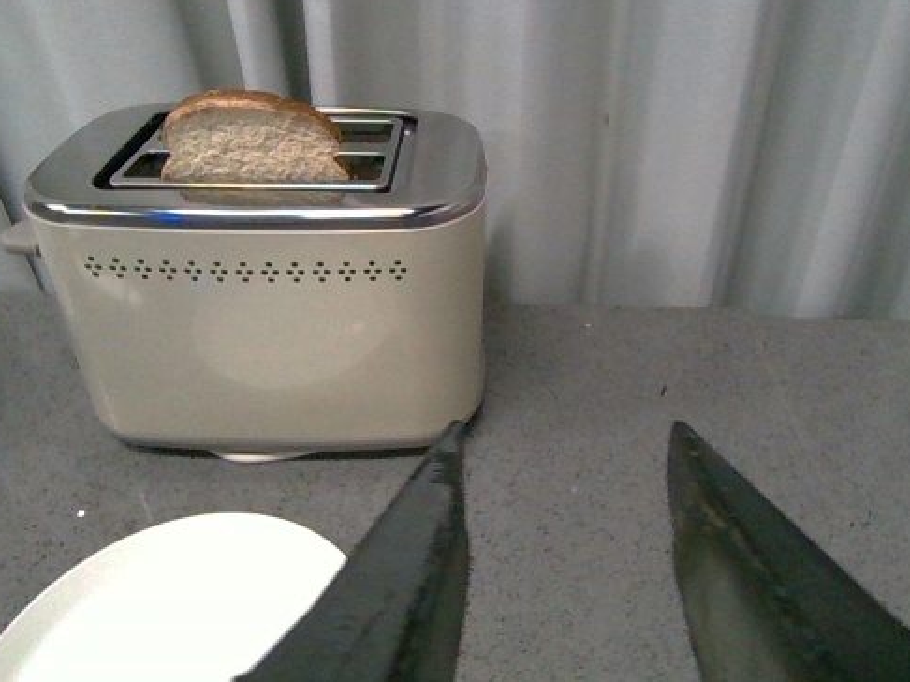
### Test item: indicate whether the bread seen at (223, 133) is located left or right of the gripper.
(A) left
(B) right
A

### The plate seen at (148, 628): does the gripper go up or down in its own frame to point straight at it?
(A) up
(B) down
B

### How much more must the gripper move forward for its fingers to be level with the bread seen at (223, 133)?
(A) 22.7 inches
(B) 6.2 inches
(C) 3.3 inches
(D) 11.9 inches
D

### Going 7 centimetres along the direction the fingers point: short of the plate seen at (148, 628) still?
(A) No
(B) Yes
B

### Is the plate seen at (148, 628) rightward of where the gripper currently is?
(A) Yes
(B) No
B

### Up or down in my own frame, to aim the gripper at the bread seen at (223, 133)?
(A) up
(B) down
B

